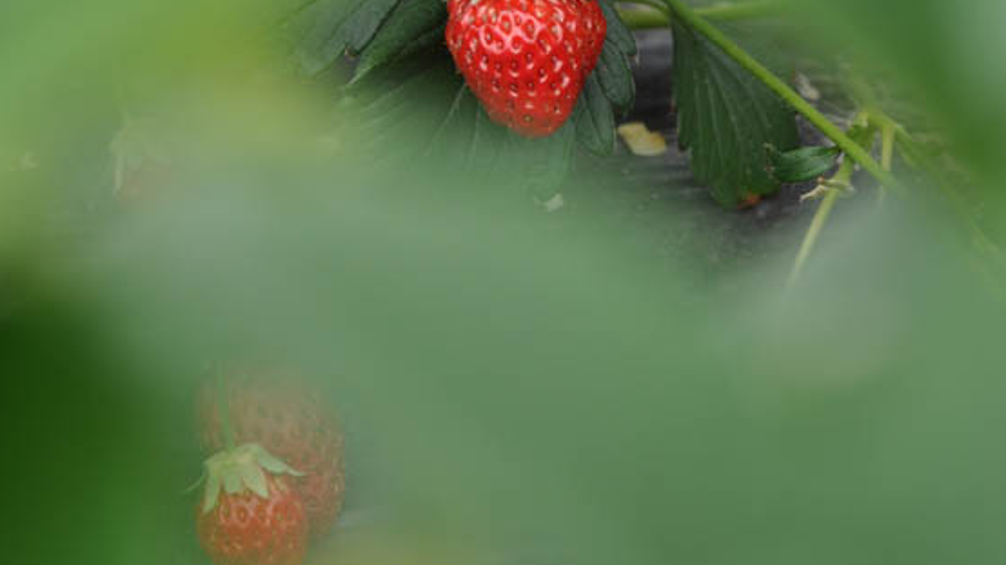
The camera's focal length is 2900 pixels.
Depth to the ripe red strawberry near (522,31), please. A rough figure will do.
Answer: 542 millimeters.
I want to know how far the strawberry stem near (754,69) is from the camera. A rough figure will do.
Answer: 554 millimeters, roughly.
